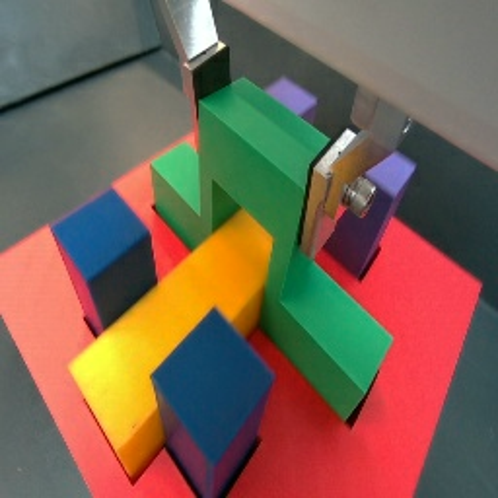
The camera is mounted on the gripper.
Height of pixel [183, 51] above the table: 15.1 centimetres.
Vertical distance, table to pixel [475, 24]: 19.0 centimetres.
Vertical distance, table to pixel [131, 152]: 0.0 centimetres.
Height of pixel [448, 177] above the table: 5.6 centimetres.
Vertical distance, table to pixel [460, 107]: 18.1 centimetres.
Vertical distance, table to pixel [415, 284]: 5.4 centimetres.
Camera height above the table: 20.7 centimetres.
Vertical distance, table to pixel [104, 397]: 8.2 centimetres.
